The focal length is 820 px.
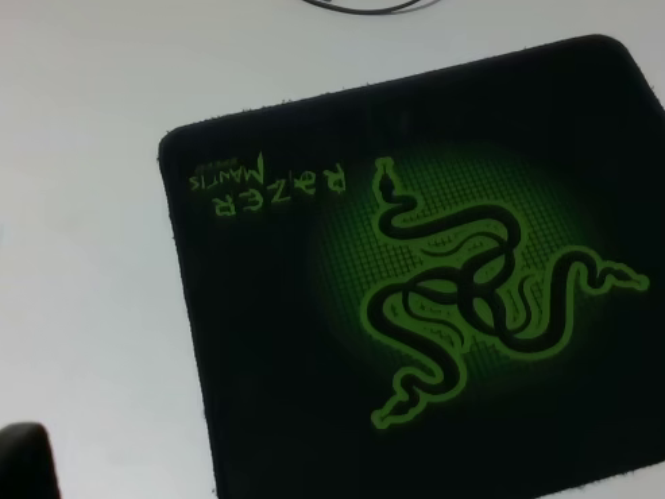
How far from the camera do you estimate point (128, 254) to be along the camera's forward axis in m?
0.425

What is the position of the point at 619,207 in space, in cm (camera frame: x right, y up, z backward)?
(14.9, 2.2, -42.1)

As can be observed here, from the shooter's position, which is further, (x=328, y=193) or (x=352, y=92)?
(x=352, y=92)

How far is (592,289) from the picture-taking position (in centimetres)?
39.5

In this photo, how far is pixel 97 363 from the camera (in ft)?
1.292

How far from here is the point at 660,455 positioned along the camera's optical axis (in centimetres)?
11.6

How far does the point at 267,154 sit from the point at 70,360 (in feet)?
0.488

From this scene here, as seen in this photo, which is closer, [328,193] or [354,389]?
[354,389]

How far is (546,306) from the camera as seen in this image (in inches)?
15.40

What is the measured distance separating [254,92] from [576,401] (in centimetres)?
25.0

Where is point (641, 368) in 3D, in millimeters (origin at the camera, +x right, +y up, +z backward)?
(142, -55, -371)

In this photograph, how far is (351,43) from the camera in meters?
0.496

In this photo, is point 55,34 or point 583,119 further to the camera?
point 55,34

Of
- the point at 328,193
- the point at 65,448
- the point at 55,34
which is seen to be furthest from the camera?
the point at 55,34

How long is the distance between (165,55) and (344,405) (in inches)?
9.82

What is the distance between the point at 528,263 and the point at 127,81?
0.256 m

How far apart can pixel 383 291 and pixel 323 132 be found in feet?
0.353

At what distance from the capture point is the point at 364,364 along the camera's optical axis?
1.248 ft

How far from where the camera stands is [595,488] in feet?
1.133

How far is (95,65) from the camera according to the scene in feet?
1.635

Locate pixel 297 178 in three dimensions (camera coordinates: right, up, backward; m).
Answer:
(-0.019, 0.038, -0.442)

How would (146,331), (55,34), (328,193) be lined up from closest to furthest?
(146,331) < (328,193) < (55,34)

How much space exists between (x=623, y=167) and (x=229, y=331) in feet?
0.737
